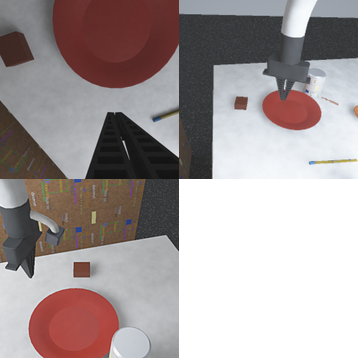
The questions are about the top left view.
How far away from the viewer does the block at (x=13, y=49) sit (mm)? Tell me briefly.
The distance between the lens and the block at (x=13, y=49) is 198 mm.
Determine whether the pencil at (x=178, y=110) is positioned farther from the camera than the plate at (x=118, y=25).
yes
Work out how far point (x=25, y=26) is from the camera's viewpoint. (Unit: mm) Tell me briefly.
The camera sees point (x=25, y=26) at a depth of 210 mm.
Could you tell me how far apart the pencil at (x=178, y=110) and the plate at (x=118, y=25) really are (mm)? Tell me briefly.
Measured point to point, the pencil at (x=178, y=110) and the plate at (x=118, y=25) are 212 mm apart.
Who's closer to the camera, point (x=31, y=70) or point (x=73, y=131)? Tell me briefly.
Comparing point (x=31, y=70) and point (x=73, y=131), the smaller distance from the camera belongs to point (x=31, y=70).
